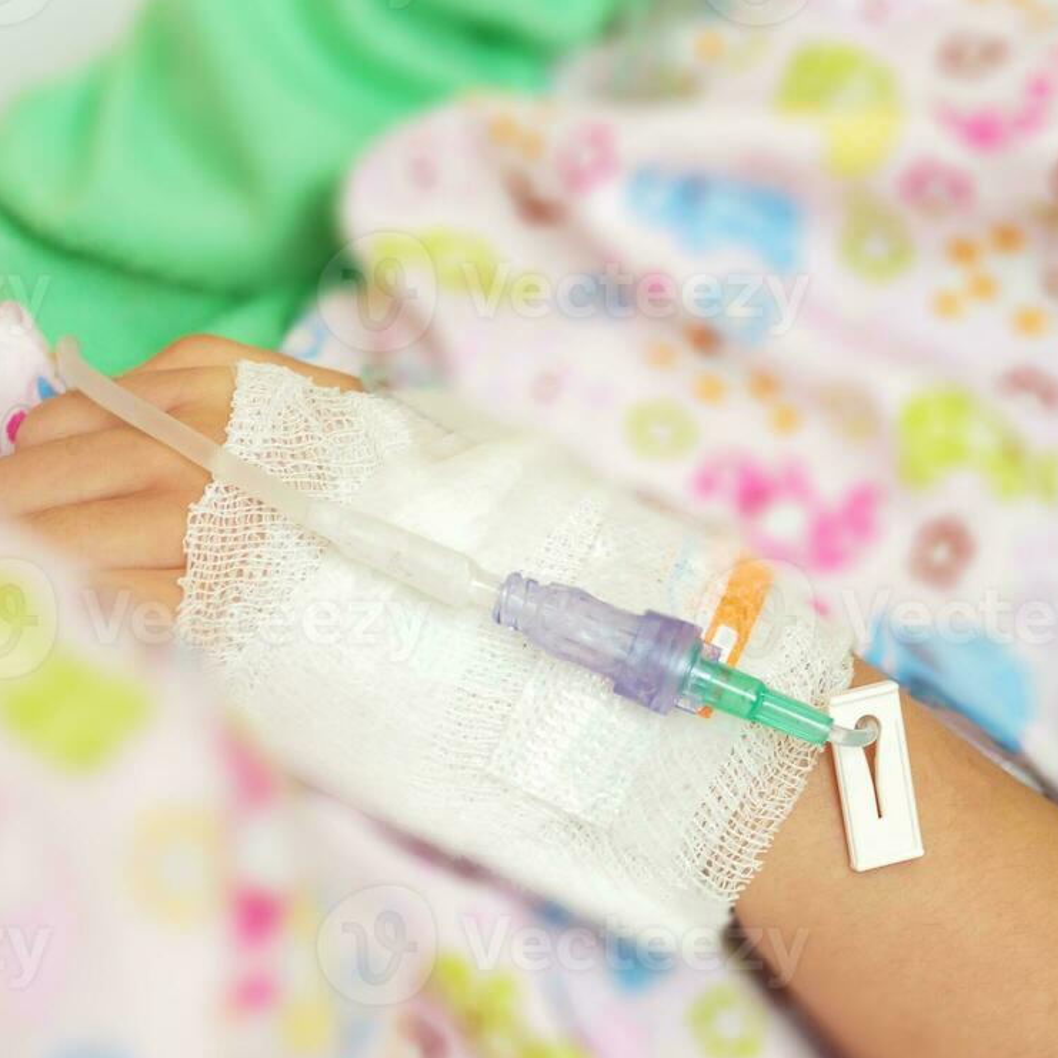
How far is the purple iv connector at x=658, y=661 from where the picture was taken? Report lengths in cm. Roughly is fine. 27 cm.
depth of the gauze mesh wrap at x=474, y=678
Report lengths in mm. 282 mm.
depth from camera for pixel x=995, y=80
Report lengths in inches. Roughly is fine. 13 in.
